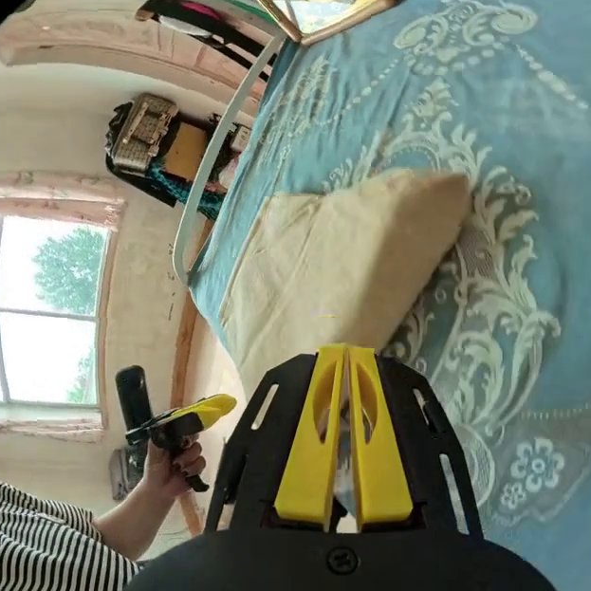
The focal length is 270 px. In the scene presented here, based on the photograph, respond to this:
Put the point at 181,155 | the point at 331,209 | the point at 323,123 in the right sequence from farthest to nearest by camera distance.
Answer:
1. the point at 181,155
2. the point at 323,123
3. the point at 331,209

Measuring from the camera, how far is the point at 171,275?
253.0 centimetres

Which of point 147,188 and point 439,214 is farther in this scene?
point 147,188

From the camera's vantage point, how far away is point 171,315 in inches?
104.37

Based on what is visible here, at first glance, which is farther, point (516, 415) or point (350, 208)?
point (350, 208)

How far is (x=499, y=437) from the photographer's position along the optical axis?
4.55 inches

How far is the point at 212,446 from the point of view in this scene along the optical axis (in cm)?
186.0

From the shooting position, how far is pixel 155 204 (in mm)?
2249

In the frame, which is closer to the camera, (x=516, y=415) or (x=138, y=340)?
(x=516, y=415)

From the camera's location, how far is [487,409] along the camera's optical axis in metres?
0.13

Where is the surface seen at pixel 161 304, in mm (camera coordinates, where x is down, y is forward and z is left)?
(45, 2566, 1349)

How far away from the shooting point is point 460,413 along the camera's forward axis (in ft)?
0.47

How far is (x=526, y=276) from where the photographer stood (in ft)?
0.43

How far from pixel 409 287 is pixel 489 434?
0.387 feet

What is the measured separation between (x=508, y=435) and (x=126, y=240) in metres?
2.77

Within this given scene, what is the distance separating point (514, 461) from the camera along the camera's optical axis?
10.2cm

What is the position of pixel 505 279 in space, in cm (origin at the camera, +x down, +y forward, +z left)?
(-1.8, 14.2, -13.6)

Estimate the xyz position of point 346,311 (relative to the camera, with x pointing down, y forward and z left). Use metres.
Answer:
(0.012, 0.198, -0.038)

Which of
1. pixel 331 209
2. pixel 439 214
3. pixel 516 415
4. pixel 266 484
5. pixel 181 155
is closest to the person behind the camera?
pixel 266 484

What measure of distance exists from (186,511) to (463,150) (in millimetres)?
3450

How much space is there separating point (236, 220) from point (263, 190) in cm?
10.7

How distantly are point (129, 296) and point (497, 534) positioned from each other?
2891 mm

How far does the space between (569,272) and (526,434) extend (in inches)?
4.12
